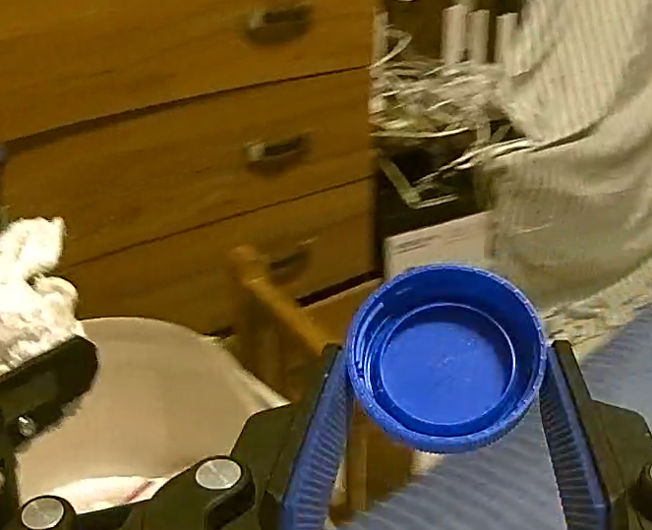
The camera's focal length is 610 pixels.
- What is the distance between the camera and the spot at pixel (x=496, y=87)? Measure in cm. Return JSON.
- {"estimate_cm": 109.6}
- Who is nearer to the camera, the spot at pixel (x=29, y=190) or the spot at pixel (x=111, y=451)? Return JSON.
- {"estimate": "spot at pixel (x=111, y=451)"}
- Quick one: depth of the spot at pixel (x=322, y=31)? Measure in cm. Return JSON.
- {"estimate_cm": 75.9}
